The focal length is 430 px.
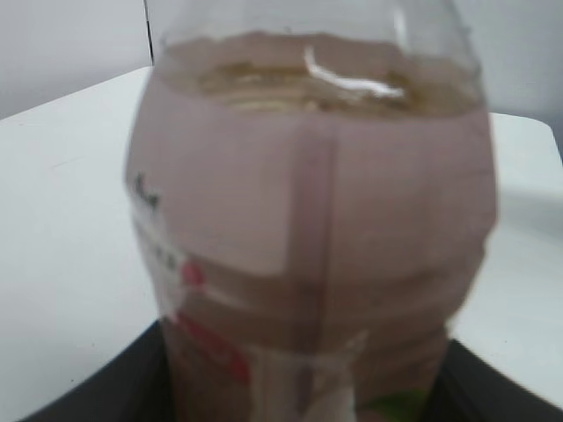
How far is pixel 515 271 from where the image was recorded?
26.2cm

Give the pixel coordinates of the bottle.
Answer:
(308, 237)

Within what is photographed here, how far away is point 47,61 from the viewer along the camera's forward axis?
510 millimetres

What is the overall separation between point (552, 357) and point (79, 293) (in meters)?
0.244

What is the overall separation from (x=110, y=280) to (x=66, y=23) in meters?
0.390

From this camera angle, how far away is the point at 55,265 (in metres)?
0.258

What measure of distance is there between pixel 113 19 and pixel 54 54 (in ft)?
0.275

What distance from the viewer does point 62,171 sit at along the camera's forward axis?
351 mm

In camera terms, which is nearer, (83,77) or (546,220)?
(546,220)

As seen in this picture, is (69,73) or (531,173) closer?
(531,173)

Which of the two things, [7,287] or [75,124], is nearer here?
[7,287]

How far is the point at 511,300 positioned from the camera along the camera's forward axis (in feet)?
0.794

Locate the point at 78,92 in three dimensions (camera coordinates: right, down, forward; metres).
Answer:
(-0.235, -0.120, 0.505)

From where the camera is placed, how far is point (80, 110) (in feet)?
1.517

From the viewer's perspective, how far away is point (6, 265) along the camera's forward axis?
0.841 feet

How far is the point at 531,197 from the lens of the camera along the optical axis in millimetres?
334

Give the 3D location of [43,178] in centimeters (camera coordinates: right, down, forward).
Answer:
(-18.7, -1.5, 34.2)

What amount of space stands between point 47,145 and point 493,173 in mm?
387
